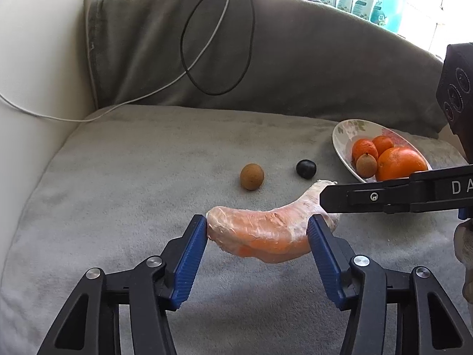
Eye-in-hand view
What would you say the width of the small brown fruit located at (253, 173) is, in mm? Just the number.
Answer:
24
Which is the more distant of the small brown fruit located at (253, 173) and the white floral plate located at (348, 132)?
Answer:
white floral plate
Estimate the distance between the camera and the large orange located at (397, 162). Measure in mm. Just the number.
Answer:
211
